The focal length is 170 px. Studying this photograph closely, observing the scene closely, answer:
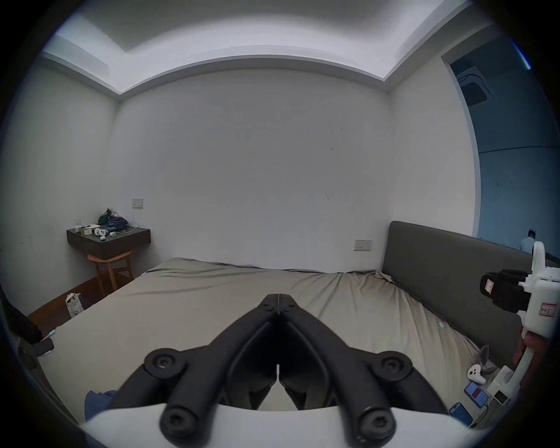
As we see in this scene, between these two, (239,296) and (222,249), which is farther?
(222,249)

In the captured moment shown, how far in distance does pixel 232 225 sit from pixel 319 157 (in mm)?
887

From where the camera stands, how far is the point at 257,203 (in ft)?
4.23

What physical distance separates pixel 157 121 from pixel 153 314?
67.33 inches

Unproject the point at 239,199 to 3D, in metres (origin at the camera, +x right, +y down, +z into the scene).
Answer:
(-0.323, -0.196, 1.283)

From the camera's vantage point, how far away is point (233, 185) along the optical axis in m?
1.27

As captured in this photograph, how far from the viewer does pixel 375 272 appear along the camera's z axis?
1316 mm

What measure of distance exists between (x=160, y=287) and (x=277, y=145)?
1319mm

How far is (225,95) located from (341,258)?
1.80 metres

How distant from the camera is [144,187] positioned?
1242 millimetres

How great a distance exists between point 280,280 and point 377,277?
2.794 ft

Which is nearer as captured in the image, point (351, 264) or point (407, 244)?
point (407, 244)

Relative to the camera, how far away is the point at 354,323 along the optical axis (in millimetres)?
694

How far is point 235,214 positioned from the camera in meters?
1.30

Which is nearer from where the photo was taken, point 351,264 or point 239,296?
point 239,296

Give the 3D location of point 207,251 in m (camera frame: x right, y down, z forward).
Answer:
(-0.629, 0.236, 1.336)

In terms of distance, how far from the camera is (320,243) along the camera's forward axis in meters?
1.34

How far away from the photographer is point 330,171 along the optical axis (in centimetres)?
126.2

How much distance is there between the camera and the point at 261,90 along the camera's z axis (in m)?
1.15

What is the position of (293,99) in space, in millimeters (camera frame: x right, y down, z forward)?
(113, -1092, 1172)

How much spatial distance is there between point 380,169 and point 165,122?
2080 millimetres
